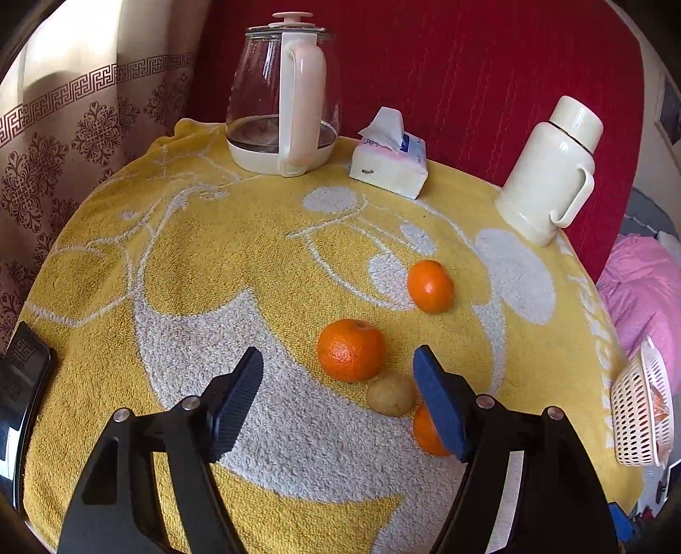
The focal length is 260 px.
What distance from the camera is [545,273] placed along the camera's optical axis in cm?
27.4

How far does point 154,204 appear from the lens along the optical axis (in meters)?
0.212

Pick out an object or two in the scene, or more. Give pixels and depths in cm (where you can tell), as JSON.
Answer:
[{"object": "glass kettle", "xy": [283, 98]}, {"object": "cream flask", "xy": [549, 171], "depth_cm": 25.8}, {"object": "soft tissue pack", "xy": [390, 160], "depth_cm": 28.6}]

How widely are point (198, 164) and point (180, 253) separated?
0.172m

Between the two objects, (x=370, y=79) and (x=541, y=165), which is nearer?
(x=541, y=165)

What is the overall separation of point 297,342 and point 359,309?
0.175 feet

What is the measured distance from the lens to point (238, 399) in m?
0.083

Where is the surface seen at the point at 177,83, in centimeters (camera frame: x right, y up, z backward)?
(-48.2, 59.3, -50.2)

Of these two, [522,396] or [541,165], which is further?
[541,165]

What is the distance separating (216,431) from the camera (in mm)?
64

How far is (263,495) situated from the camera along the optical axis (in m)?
0.100

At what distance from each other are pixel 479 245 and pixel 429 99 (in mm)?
554

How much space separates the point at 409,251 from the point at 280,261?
116 millimetres

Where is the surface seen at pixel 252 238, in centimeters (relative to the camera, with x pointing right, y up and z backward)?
(-7.3, 3.6, -21.1)

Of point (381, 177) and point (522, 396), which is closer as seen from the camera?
point (522, 396)

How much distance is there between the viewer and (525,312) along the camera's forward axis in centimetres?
22.3

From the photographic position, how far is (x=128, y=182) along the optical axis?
221mm

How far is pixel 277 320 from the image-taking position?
0.564 ft
